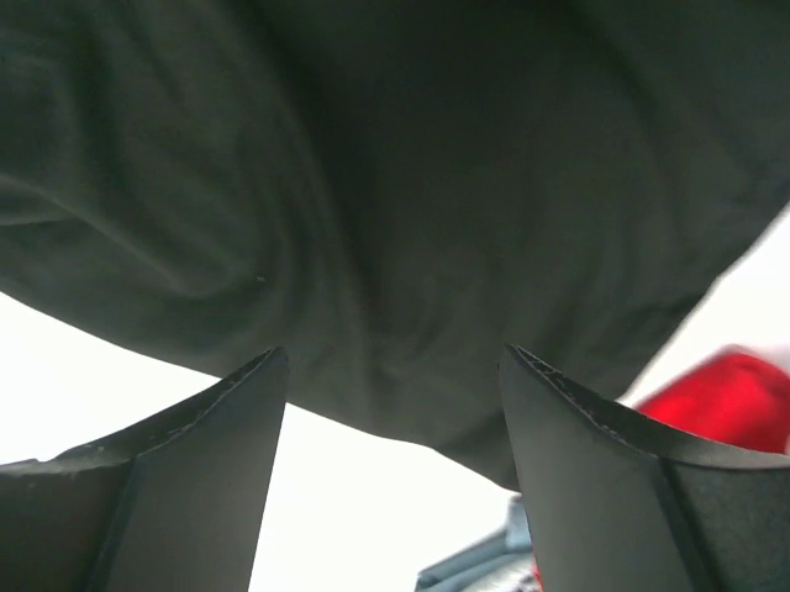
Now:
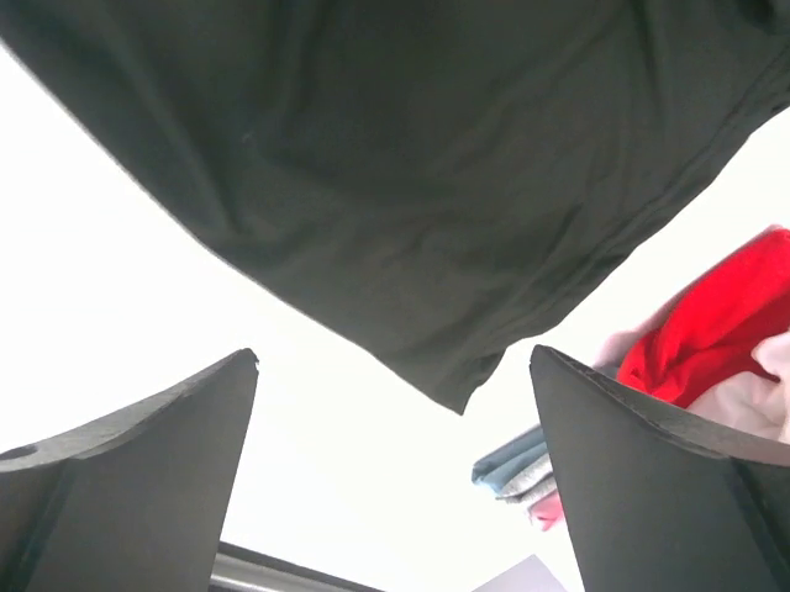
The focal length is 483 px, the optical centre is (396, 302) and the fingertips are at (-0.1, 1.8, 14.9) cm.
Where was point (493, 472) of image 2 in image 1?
[432, 588]
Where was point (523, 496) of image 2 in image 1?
out of view
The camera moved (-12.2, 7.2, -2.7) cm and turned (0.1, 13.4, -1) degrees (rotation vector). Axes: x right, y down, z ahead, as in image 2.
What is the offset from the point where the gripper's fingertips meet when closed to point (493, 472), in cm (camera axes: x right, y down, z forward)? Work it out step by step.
In image 1: (432, 588)
Lens distortion: small
Without the rotation = (432, 588) rotated by (-0.1, -13.4, 1) degrees = (313, 592)
Parallax in x = 313 - 493 = -180 px
Pixels from centre = 313 - 396 = -83 px
Depth = (focal length · move right - pixels from centre · move ahead) / parallax = (483 · (-12.2) - (-83) · (-2.7)) / (-180) = (-5892.6 - 224.1) / (-180) = -6116.7 / (-180) = 34.0 cm
Right of the camera = (x - centre x) · depth / focal length = (493 - 396) · 34.0 / 483 = 6.8 cm
Down from the camera = (y - centre y) · depth / focal length = (472 - 302) · 34.0 / 483 = 12.0 cm
From the fingertips = (right, down, depth) - fingertips = (6.8, 12.0, 34.0) - (-0.1, 1.8, 14.9) = (6.9, 10.2, 19.1) cm
Between the fingers? no
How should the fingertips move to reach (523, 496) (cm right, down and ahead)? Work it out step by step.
In image 1: out of view, so can't triangulate
Estimated depth ≈ 33.3 cm
Right of the camera = (x - centre x) · depth / focal length = (523 - 396) · 33.3 / 483 = 8.8 cm
Down from the camera = (y - centre y) · depth / focal length = (496 - 302) · 33.3 / 483 = 13.4 cm
From the fingertips = (right, down, depth) - fingertips = (8.8, 13.4, 33.3) - (-0.1, 1.8, 14.9) = (8.9, 11.6, 18.4) cm
Between the fingers? no
